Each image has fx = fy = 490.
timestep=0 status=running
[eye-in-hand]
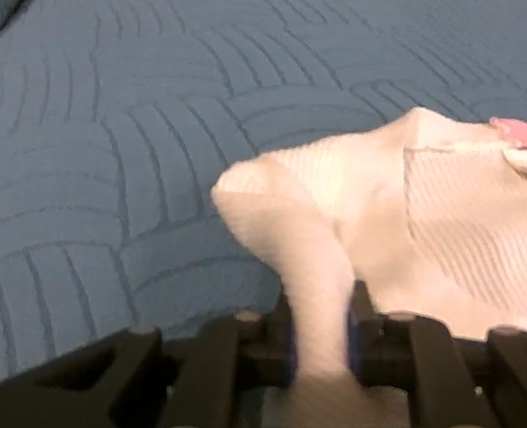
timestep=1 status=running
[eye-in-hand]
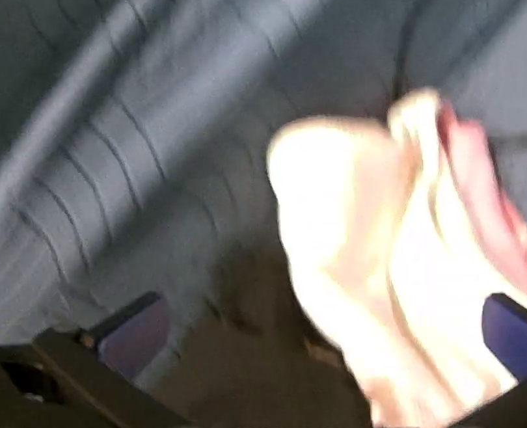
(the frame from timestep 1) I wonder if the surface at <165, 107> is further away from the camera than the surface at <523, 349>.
yes
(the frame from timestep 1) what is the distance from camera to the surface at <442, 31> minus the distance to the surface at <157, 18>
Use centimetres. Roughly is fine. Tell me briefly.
Roughly 12 cm farther from the camera.
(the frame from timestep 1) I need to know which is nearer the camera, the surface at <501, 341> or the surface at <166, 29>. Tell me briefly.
the surface at <501, 341>
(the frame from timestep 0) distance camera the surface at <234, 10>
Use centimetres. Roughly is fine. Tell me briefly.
34 cm or so.
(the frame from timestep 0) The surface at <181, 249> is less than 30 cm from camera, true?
yes
